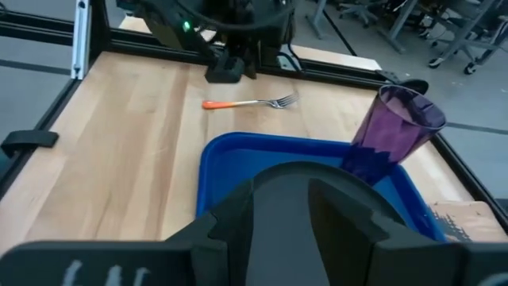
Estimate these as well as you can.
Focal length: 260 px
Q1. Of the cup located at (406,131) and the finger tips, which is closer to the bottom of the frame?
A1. the finger tips

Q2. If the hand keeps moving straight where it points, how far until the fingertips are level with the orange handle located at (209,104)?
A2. approx. 375 millimetres

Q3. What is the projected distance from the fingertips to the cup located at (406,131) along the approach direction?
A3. approx. 199 millimetres

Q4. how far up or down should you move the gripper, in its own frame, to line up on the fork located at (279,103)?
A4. down: 52 millimetres

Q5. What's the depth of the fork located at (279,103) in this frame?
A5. approx. 529 millimetres

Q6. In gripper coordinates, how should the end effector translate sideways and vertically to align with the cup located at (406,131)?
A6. right: 173 millimetres; down: 38 millimetres

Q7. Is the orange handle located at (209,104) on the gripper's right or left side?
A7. left

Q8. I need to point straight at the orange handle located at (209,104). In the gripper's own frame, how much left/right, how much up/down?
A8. left: 96 millimetres; down: 43 millimetres

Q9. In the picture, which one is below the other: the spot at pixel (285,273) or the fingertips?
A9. the spot at pixel (285,273)

